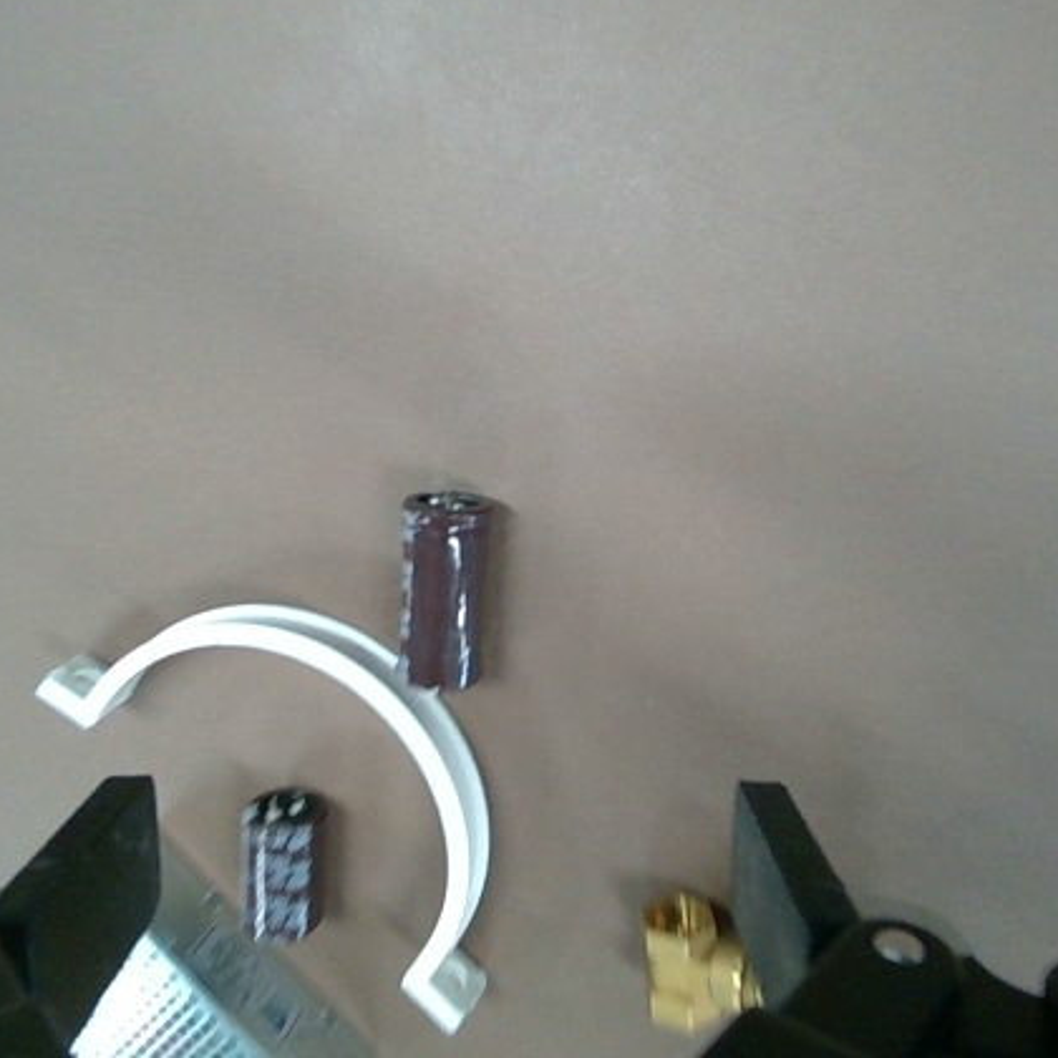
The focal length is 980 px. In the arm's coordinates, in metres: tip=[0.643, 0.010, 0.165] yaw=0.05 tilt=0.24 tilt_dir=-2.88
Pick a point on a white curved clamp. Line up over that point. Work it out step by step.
White curved clamp: at (444, 983)
Spot straight below the gripper: (596, 579)
Gap right in the picture: about -0.053 m
Gap up in the picture: about -0.148 m
Picture right, in the arm's axes = (cos(yaw), sin(yaw)) = (cos(0.05), sin(0.05)) = (0.999, 0.050)
Picture up, in the arm's axes = (-sin(yaw), cos(yaw)) = (-0.050, 0.999)
Move = gap right * picture right + gap up * picture up = -0.053 * (0.999, 0.050) + (-0.148) * (-0.050, 0.999) = (-0.046, -0.151) m
Goal = tip + move = (0.643, 0.010) + (-0.046, -0.151) = (0.597, -0.141) m
Distance to move = sqrt((-0.046)^2 + (-0.151)^2) = 0.158 m
Lined up before moving (within 0.02 m)? 0.158 >= 0.02, so no
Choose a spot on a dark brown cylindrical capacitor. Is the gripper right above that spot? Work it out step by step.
Dark brown cylindrical capacitor: at (444, 522)
Spot straight below the gripper: (596, 579)
Gap right in the picture: about -0.045 m
Gap up in the picture: about 0.023 m
Picture right, in the arm's axes = (cos(yaw), sin(yaw)) = (cos(0.05), sin(0.05)) = (0.999, 0.050)
Picture up, in the arm's axes = (-sin(yaw), cos(yaw)) = (-0.050, 0.999)
Move = gap right * picture right + gap up * picture up = -0.045 * (0.999, 0.050) + 0.023 * (-0.050, 0.999) = (-0.046, 0.021) m
Goal = tip + move = (0.643, 0.010) + (-0.046, 0.021) = (0.597, 0.031) m
Distance to move = sqrt((-0.046)^2 + 0.021^2) = 0.051 m
Lined up (within 0.02 m)? 0.051 >= 0.02, so no
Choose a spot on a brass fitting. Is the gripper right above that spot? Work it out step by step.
Brass fitting: at (704, 981)
Spot straight below the gripper: (596, 579)
Gap right in the picture: about 0.038 m
Gap up in the picture: about -0.128 m
Picture right, in the arm's axes = (cos(yaw), sin(yaw)) = (cos(0.05), sin(0.05)) = (0.999, 0.050)
Picture up, in the arm's axes = (-sin(yaw), cos(yaw)) = (-0.050, 0.999)
Move = gap right * picture right + gap up * picture up = 0.038 * (0.999, 0.050) + (-0.128) * (-0.050, 0.999) = (0.044, -0.126) m
Goal = tip + move = (0.643, 0.010) + (0.044, -0.126) = (0.687, -0.116) m
Distance to move = sqrt(0.044^2 + (-0.126)^2) = 0.133 m
Lined up (within 0.02 m)? 0.133 >= 0.02, so no
